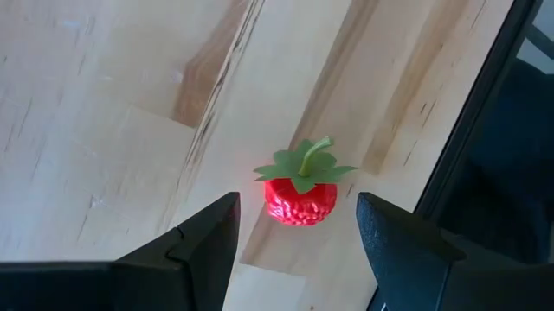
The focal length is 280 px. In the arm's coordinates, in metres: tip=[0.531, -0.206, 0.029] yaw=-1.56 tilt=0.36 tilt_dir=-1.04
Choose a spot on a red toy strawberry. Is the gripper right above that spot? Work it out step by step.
Red toy strawberry: at (299, 199)
Spot straight below the gripper: (297, 200)
Error right in the image ≈ 0.001 m
Error up in the image ≈ 0.000 m
Image right, in the arm's axes = (cos(yaw), sin(yaw)) = (cos(-1.56), sin(-1.56)) = (0.011, -1.000)
Image up, in the arm's axes = (-sin(yaw), cos(yaw)) = (1.000, 0.011)
Move = error right × image right + error up × image up = 0.001 × (0.011, -1.000) + 0.000 × (1.000, 0.011) = (0.000, -0.001) m
New position = tip + move = (0.531, -0.206) + (0.000, -0.001) = (0.531, -0.207) m
Distance to move = √(0.000² + (-0.001)²) = 0.001 m
Lined up (within 0.02 m)? 0.001 < 0.02, so yes
